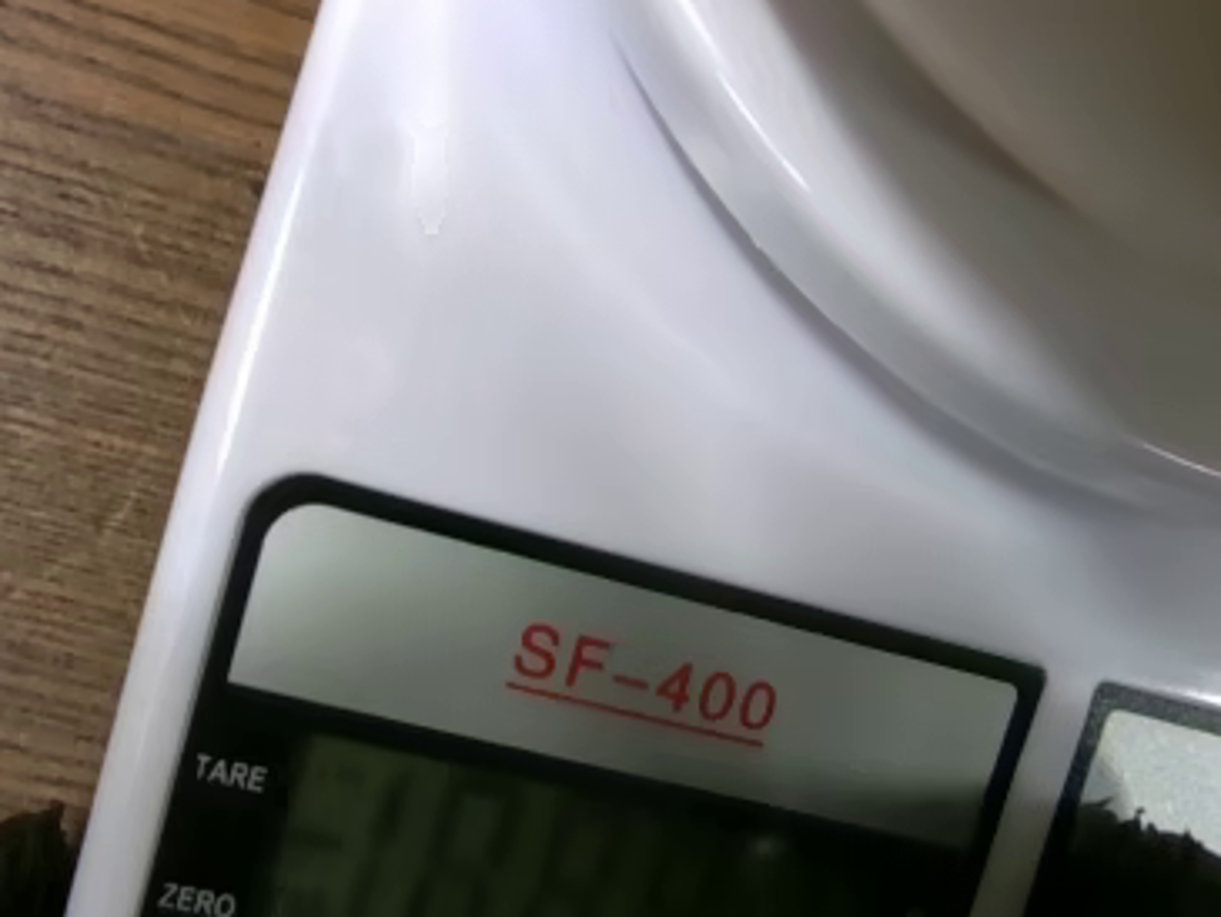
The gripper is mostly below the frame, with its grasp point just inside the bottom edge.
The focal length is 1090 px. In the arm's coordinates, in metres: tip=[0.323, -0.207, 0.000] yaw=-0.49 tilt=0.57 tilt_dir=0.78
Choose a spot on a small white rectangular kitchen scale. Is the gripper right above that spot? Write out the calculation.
Small white rectangular kitchen scale: pixel (650, 667)
Where the gripper would land: (599, 885)
Gap right in the image ~ 0.003 m
Gap up in the image ~ 0.020 m
Image right, in the arm's axes = (cos(yaw), sin(yaw)) = (cos(-0.49), sin(-0.49)) = (0.882, -0.471)
Image up, in the arm's axes = (-sin(yaw), cos(yaw)) = (0.471, 0.882)
Move = gap right * image right + gap up * image up = 0.003 * (0.882, -0.471) + 0.020 * (0.471, 0.882) = (0.012, 0.016) m
New position = tip + move = (0.323, -0.207) + (0.012, 0.016) = (0.335, -0.191) m
Distance to move = sqrt(0.012**2 + 0.016**2) = 0.02000 m
Lined up (within 0.02 m)? 0.02000 >= 0.02, so no
